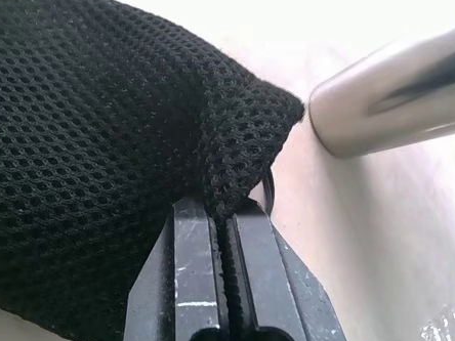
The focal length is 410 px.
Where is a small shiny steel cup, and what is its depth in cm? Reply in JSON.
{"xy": [429, 87], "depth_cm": 17.8}
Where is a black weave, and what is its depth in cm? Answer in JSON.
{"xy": [31, 118], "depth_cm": 10.2}
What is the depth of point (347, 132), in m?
0.21
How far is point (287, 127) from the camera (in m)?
0.10
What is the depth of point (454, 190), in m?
0.29
